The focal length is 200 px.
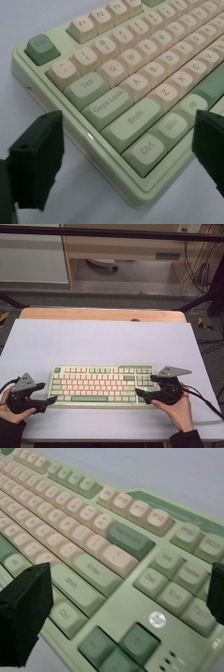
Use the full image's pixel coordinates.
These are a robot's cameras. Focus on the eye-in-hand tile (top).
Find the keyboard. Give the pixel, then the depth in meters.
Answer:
[171,79], 0.146 meters

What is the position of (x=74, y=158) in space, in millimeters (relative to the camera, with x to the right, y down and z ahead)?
(-25, 32, 139)

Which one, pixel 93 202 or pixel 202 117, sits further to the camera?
pixel 93 202

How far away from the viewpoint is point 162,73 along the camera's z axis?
14.8cm

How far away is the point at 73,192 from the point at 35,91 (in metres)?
0.077

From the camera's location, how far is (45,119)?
86 mm

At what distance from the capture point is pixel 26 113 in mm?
154

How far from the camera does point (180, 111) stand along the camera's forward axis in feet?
0.440

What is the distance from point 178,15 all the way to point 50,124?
168 mm

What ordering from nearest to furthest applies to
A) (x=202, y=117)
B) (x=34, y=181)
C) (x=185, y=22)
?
(x=34, y=181) < (x=202, y=117) < (x=185, y=22)

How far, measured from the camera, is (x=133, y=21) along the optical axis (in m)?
0.168

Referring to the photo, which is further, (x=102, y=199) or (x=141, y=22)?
(x=141, y=22)

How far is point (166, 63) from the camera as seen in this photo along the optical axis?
0.154 m

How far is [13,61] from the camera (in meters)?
0.148

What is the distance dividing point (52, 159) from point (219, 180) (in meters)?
0.066

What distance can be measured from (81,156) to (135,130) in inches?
1.75

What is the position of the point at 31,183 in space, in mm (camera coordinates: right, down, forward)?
(-27, 24, 66)

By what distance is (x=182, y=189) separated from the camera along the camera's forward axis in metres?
0.134
